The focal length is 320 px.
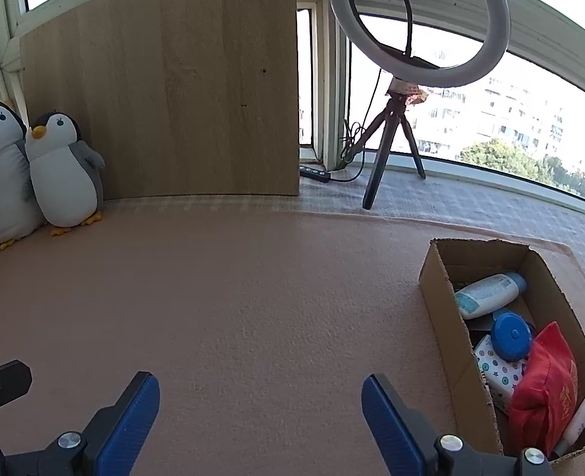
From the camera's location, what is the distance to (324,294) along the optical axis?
356 mm

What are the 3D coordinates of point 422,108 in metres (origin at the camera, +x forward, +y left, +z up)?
(0.582, -0.270, 0.274)

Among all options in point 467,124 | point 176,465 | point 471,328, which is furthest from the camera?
point 467,124

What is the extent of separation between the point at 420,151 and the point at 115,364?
2.178 ft

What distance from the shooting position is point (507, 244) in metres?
0.338

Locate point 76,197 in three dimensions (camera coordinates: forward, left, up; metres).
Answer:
(0.446, 0.358, 0.084)

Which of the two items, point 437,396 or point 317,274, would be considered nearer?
point 437,396

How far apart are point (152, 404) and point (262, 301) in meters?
0.257

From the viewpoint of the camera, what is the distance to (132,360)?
0.279 metres

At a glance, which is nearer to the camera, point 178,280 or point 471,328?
point 471,328

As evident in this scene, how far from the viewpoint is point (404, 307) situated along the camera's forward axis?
0.340 meters

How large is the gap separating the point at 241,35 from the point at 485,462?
525 millimetres

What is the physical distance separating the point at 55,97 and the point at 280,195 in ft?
1.602

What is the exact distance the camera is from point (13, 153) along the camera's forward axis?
0.399 metres

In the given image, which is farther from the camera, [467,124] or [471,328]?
[467,124]

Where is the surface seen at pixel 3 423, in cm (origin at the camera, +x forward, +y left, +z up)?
(19.3, 31.9, -19.0)

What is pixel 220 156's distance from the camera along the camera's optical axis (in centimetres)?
50.4

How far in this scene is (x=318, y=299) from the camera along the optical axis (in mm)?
350

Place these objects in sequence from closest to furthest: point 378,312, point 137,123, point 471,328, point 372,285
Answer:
point 471,328, point 378,312, point 372,285, point 137,123

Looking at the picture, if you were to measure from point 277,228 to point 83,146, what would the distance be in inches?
14.45

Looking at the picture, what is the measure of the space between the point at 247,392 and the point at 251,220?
0.271m

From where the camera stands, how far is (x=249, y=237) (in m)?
0.438
